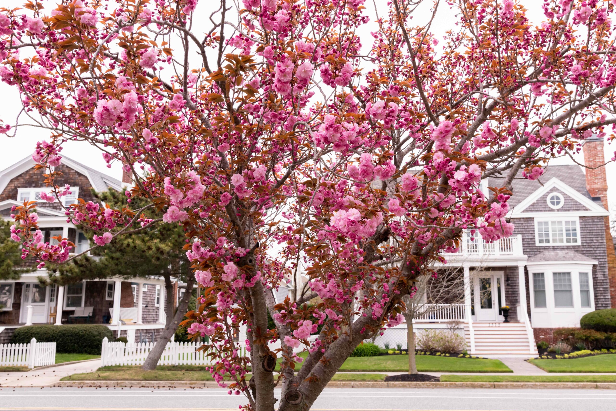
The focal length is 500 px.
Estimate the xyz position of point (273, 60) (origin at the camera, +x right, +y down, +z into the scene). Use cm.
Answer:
(-23, -96, 334)

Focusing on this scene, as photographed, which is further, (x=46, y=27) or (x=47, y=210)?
(x=47, y=210)

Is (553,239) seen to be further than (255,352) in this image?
Yes

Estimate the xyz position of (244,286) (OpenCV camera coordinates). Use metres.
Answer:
(-0.44, 0.56, 3.50)

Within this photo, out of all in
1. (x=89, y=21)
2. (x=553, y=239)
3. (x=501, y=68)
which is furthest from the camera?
(x=553, y=239)

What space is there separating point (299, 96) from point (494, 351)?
61.9 ft

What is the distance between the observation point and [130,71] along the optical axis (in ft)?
10.2

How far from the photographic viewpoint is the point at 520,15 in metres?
5.09

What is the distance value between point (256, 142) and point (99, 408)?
8.39 m

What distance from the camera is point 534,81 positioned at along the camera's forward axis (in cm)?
443

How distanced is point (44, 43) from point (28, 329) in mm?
21426

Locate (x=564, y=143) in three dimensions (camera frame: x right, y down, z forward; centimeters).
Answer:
(231, -56, 455)

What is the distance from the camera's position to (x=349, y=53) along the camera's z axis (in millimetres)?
5098

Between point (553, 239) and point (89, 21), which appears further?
point (553, 239)

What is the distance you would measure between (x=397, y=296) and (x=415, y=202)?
0.71 meters

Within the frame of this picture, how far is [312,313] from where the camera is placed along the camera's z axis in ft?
12.4

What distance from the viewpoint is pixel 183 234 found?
1452 cm

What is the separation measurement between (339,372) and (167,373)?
16.3ft

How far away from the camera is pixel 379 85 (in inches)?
194

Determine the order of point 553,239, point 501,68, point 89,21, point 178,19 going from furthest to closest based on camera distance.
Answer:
1. point 553,239
2. point 501,68
3. point 178,19
4. point 89,21

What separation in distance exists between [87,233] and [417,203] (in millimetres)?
9918

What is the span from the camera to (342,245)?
382 cm

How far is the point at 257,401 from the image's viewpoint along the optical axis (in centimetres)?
361
